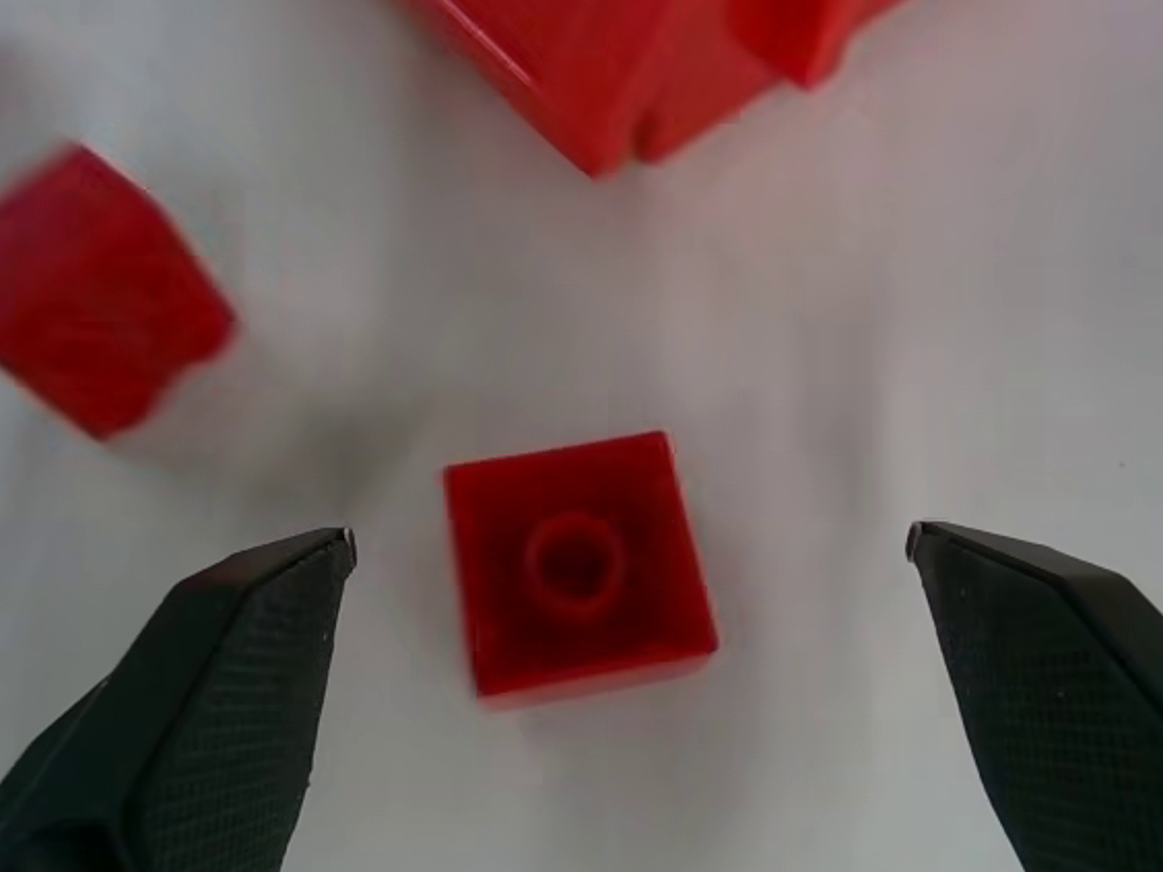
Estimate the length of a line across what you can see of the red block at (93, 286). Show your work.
True size: about 3.1 cm
Opposite edges: (3, 368), (166, 220)
Apparent size = sqrt((166 - 3)^2 + (368 - 220)^2) = 220 px
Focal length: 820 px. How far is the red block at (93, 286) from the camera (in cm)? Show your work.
Depth = focal length * true size / apparent size = 820 * 3.1 / 220 = 11.6 cm
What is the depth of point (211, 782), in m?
0.065
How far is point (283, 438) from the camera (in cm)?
14.0
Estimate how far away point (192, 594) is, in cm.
7.4
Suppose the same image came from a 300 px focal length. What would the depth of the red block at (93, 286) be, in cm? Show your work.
Depth = focal length * true size / apparent size = 300 * 3.1 / 220 = 4.2 cm
